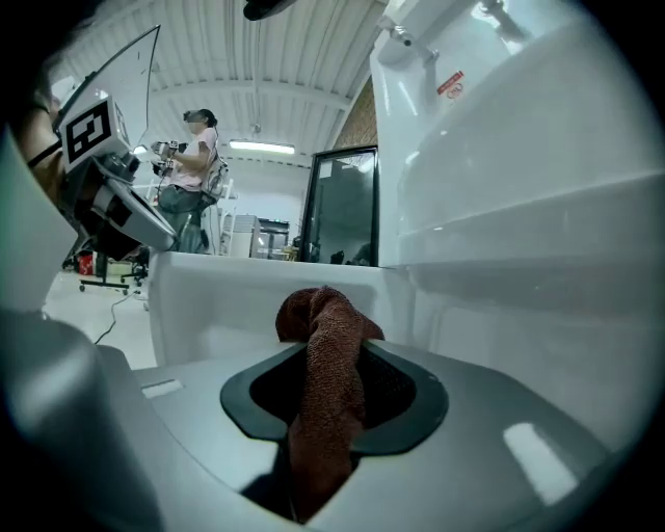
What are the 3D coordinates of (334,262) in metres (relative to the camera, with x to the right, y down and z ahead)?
(-0.002, 0.004, 0.708)

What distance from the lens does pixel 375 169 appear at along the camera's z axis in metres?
0.67

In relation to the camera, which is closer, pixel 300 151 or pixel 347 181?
pixel 347 181

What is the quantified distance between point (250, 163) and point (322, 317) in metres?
4.49

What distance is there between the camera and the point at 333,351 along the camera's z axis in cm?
7.9

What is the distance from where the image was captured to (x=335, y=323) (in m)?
0.09

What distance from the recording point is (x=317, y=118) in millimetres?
2204

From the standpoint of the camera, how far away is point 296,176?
11.921ft

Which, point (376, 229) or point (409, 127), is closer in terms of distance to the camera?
point (409, 127)

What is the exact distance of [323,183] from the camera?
0.77 m

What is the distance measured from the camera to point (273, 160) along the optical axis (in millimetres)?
3301

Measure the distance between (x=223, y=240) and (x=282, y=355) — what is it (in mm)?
3718

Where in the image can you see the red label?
[450, 83]

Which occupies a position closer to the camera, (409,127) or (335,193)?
(409,127)

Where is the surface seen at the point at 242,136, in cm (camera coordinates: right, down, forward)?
(-183.6, -250.1, 236.2)

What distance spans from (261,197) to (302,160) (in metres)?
1.37

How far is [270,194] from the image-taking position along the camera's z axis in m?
3.53

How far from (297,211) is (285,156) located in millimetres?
1371
